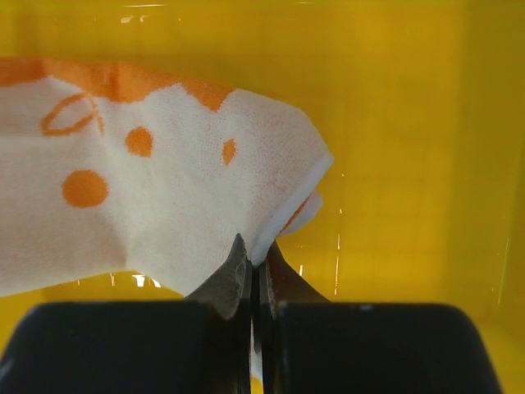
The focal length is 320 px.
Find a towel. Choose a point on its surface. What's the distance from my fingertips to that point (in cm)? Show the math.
Where the fingertips would meet: at (256, 242), depth ≈ 14.9 cm
Towel: at (135, 168), depth ≈ 18.2 cm
Ahead = object depth − fingertip depth = 18.2 − 14.9 = 3.3 cm
Right of the fingertips ≈ -6.9 cm
Down from the fingertips ≈ -3.7 cm
Distance = √(ahead² + right² + down²) = √(3.3² + (-6.9)² + (-3.7)²) = 8.5 cm
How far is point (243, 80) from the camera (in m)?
0.210
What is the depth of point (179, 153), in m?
0.165
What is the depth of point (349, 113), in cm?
21.0
